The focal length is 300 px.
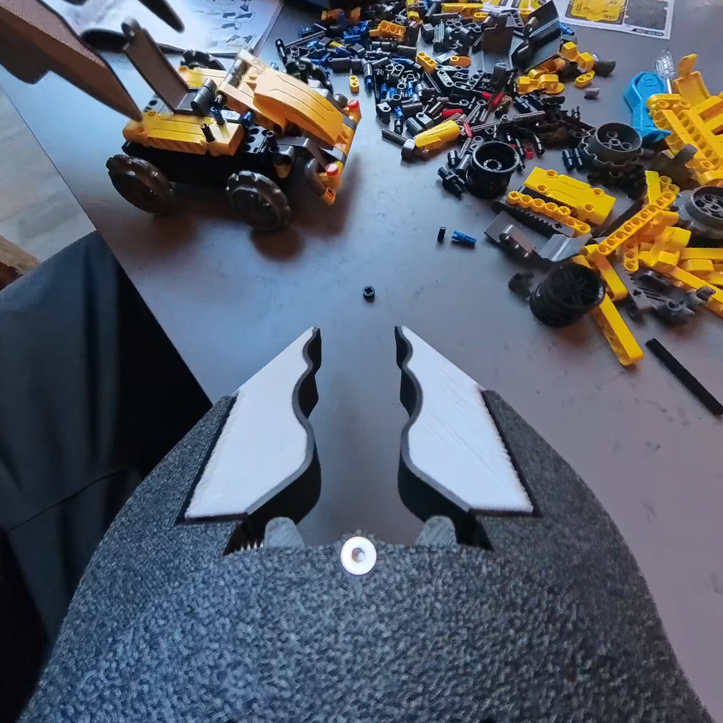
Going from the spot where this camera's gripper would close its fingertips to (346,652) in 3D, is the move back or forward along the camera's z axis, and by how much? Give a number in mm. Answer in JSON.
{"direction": "back", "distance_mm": 111}

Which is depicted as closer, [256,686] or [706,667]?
[256,686]

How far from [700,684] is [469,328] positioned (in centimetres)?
17.3

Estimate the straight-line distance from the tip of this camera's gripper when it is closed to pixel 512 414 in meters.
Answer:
0.084

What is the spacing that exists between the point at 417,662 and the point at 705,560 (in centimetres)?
17.9

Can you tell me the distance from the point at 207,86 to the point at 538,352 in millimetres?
259

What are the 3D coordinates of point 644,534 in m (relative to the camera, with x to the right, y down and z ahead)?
(0.129, 0.079, 0.139)

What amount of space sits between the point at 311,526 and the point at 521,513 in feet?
0.362

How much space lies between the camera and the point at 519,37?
0.269 metres

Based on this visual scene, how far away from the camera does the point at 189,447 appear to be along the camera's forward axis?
0.076 meters

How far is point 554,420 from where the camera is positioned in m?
0.158

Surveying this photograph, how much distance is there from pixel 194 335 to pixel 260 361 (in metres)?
0.045

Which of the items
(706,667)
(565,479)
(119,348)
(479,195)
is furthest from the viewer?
(119,348)

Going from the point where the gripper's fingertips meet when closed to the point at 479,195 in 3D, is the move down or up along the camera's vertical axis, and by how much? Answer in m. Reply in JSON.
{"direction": "up", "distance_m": 0.103}

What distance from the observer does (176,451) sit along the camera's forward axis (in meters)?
0.075

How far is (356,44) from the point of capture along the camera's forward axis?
0.273 m

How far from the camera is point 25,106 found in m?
0.266

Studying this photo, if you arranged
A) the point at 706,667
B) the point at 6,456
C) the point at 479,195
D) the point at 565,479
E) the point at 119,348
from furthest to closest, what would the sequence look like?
the point at 119,348 > the point at 6,456 > the point at 479,195 > the point at 706,667 > the point at 565,479

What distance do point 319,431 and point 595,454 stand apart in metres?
0.140

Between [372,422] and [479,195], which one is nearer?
[372,422]

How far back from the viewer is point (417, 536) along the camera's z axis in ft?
0.463

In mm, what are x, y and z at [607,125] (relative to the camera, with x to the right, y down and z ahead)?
(174, -167, 214)

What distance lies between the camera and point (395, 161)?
23.0 cm

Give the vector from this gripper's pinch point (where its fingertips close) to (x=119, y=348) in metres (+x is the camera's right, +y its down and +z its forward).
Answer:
(-0.249, 0.001, 0.159)

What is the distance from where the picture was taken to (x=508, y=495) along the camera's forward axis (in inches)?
2.59

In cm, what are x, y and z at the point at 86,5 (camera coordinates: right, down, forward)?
(-27.5, -35.5, 30.3)

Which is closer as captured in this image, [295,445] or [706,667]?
[295,445]
